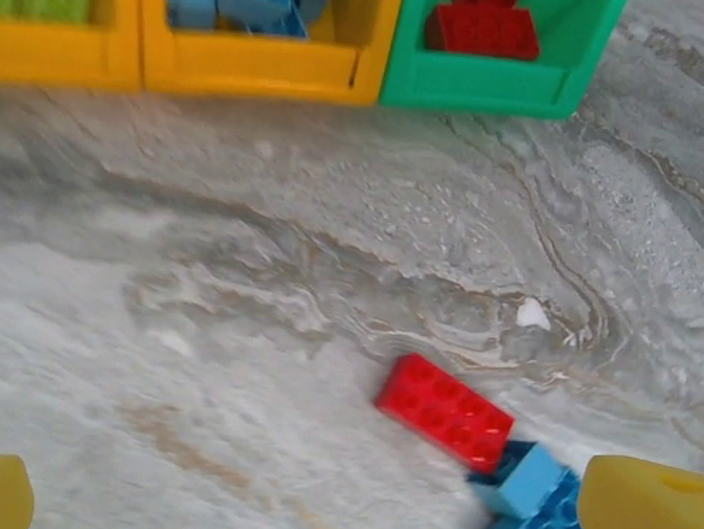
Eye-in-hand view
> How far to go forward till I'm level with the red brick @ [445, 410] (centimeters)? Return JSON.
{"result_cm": 15.1}
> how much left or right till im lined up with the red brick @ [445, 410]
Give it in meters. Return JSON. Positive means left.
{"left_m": -0.071}
